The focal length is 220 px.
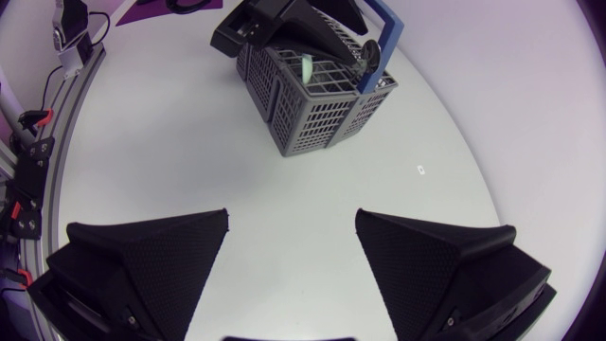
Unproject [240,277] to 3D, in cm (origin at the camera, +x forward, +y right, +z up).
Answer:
(20.7, -5.9, -12.9)

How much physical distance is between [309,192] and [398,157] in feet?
0.606

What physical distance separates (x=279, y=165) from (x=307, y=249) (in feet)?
0.377

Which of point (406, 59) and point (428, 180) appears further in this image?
point (406, 59)

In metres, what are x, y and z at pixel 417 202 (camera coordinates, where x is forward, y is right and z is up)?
(0.312, 0.204, -0.071)

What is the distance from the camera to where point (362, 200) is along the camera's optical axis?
11.41 inches

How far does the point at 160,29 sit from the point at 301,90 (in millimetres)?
474

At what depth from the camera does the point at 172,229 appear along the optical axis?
55 millimetres

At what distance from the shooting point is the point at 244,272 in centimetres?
21.0

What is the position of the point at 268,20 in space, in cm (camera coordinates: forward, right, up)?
(11.3, -1.6, 8.6)

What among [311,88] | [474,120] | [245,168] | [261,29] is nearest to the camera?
[261,29]

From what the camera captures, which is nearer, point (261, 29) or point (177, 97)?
point (261, 29)

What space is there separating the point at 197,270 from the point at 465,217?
18.45 inches

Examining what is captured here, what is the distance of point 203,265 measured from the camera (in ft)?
0.238

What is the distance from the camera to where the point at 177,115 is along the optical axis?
0.941ft

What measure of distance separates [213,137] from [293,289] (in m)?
0.220

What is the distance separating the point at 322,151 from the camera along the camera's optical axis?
1.032 feet

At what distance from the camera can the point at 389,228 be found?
0.240ft

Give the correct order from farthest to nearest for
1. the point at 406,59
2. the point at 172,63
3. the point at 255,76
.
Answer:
the point at 406,59, the point at 172,63, the point at 255,76

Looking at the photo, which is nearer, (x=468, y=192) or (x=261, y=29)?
(x=261, y=29)

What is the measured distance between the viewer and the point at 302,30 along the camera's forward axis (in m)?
0.134

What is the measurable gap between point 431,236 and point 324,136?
0.233 meters

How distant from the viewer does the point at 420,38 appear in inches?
20.65
